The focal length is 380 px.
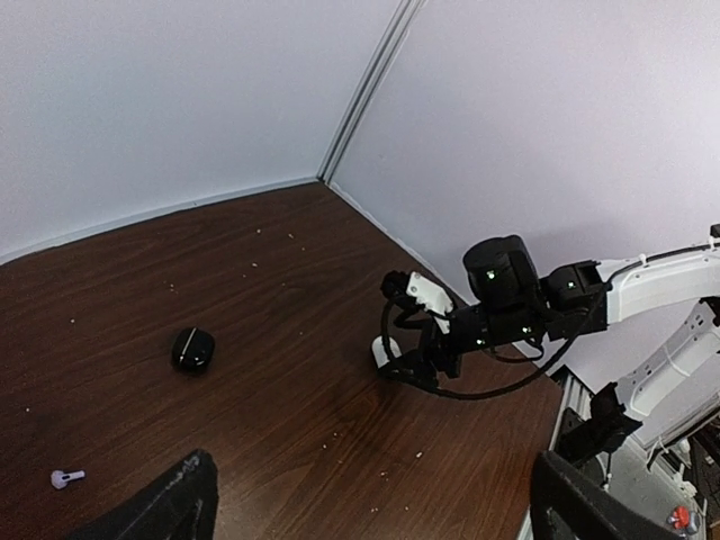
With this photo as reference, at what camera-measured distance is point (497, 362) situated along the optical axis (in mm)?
651

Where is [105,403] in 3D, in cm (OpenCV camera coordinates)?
(-27.1, 12.4, 30.9)

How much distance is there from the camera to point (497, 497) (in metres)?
0.43

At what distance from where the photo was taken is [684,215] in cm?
51.0

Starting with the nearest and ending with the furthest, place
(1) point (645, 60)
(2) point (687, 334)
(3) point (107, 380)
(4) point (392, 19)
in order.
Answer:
(3) point (107, 380) < (2) point (687, 334) < (1) point (645, 60) < (4) point (392, 19)

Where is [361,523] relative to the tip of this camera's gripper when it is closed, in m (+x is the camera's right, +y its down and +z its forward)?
(-0.010, 0.201, 0.251)

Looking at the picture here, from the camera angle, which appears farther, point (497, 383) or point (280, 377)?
point (497, 383)

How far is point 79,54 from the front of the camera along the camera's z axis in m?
0.29

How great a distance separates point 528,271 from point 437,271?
0.45 m

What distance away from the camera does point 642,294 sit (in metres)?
0.34

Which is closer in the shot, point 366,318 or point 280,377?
point 280,377

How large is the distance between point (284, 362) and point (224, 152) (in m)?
0.38

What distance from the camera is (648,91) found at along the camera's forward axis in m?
0.48

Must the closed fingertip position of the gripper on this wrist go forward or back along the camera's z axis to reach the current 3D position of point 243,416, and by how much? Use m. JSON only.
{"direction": "forward", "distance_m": 0.287}

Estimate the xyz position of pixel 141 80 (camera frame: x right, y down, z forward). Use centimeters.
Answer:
(-29.8, -26.2, 38.3)

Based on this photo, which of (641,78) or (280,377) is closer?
(280,377)

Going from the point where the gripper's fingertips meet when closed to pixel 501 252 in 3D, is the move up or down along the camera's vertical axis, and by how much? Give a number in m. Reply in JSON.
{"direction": "up", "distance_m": 0.084}

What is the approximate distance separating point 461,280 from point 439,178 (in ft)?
0.74

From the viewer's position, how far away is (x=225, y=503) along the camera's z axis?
30.2 cm

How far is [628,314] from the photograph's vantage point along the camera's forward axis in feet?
1.17

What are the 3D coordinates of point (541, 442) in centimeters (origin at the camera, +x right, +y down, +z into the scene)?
(28.3, 26.5, 54.5)

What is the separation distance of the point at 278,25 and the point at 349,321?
0.48 m

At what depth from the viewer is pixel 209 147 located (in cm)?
56.6

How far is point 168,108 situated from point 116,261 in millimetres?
226

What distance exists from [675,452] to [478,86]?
101.3 cm

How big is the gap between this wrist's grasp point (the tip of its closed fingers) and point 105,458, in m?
0.33

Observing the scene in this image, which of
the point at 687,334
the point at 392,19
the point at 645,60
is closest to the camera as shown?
the point at 687,334
